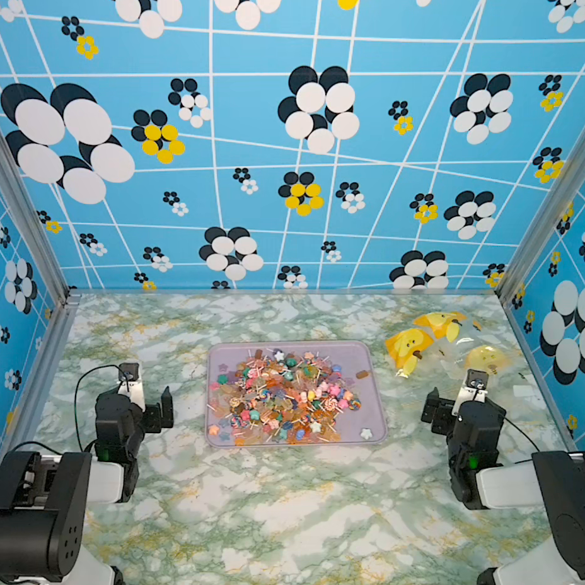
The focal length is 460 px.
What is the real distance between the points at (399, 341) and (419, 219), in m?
0.30
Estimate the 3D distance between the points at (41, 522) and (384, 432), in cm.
69.3
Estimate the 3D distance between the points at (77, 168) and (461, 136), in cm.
80.4
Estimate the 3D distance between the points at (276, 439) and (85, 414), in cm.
41.5
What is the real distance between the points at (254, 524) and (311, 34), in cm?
88.5
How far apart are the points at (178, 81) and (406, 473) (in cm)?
87.0
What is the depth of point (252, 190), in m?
1.05
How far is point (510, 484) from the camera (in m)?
0.63
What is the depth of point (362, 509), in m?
0.88
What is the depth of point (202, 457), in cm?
94.0
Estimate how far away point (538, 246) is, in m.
1.11
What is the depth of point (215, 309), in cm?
119.5
